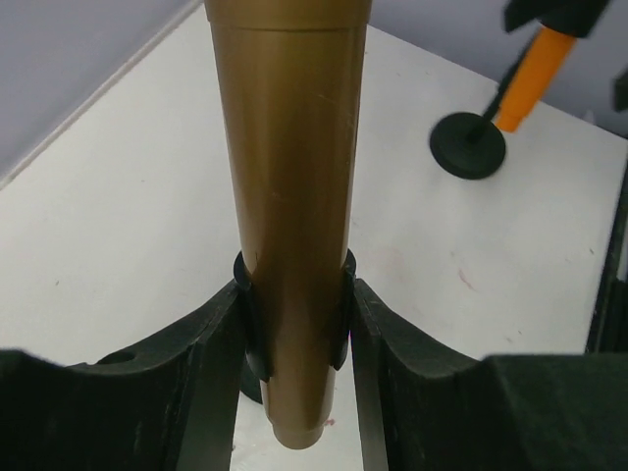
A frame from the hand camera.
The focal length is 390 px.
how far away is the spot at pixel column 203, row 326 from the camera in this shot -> ~9.7cm
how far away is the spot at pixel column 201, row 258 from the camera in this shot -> ~45.1cm
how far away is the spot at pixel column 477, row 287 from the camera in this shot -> ~46.6cm
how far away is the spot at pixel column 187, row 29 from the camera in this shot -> ~60.0cm
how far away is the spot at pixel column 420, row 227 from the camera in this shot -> ~49.4cm
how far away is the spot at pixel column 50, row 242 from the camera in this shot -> ~44.2cm
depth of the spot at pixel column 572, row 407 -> ~3.1cm
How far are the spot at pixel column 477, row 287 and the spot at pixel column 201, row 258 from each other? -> ~33.3cm
